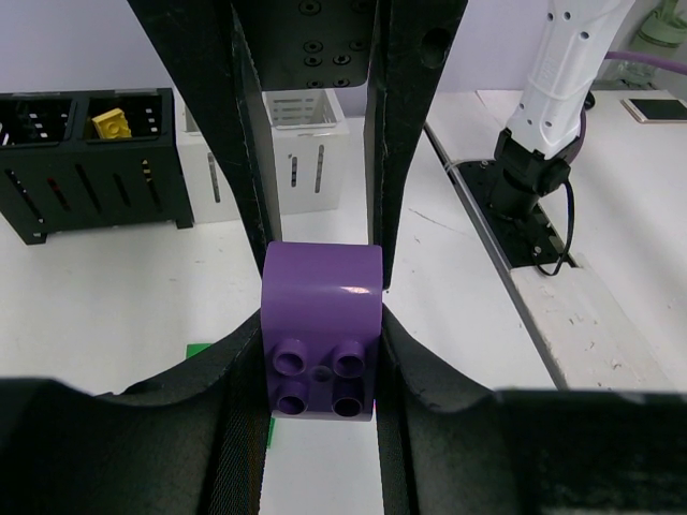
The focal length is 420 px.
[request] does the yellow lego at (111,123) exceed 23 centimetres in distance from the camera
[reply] Yes
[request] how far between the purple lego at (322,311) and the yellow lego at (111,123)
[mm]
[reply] About 464 millimetres
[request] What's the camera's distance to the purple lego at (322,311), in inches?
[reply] About 4.3 inches
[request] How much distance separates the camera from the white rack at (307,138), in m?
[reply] About 0.467 metres
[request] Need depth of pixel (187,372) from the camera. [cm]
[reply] About 8.5 centimetres
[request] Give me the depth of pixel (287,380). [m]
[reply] About 0.119 metres
